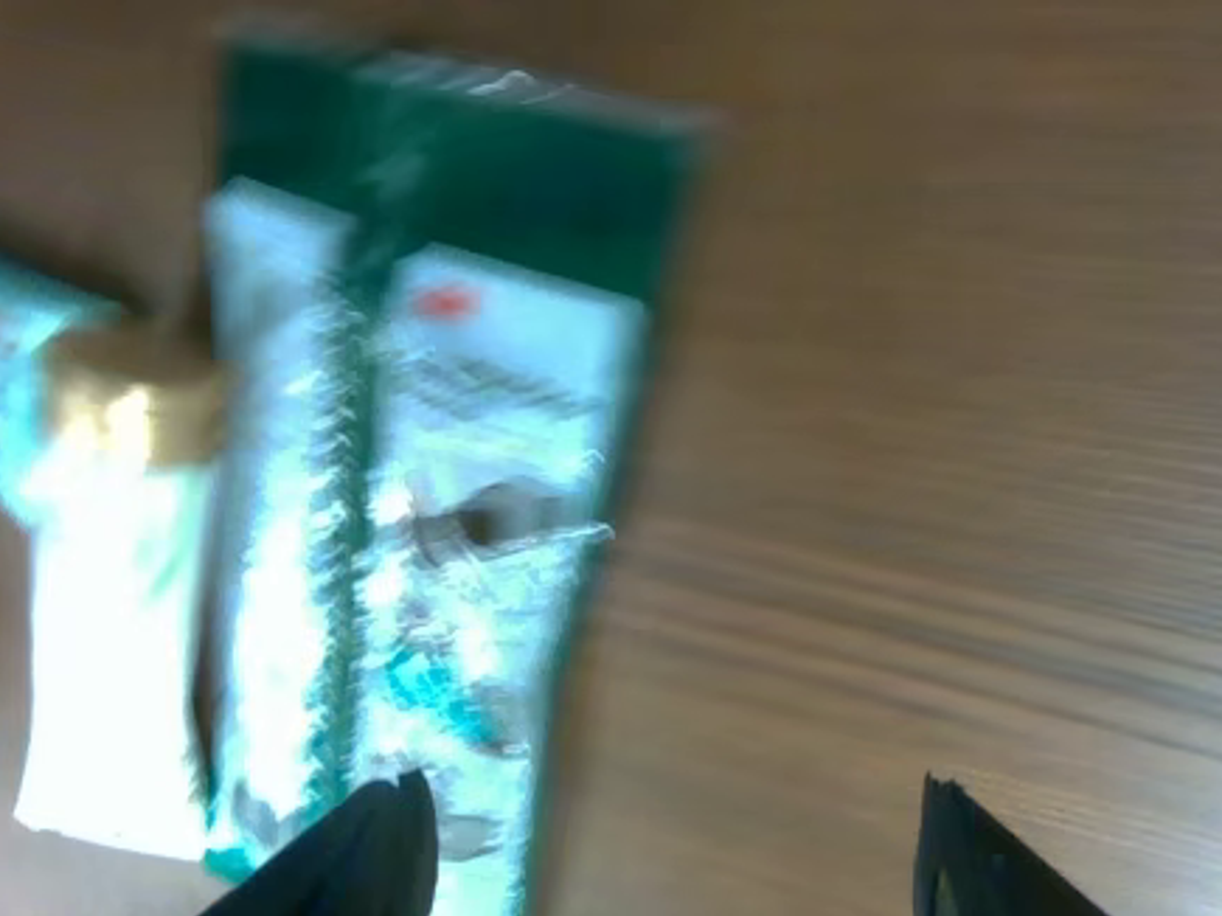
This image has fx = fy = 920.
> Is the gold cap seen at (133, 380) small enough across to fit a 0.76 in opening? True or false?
false
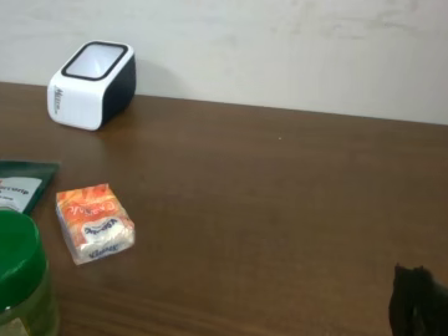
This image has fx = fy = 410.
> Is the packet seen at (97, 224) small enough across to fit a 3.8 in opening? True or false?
true
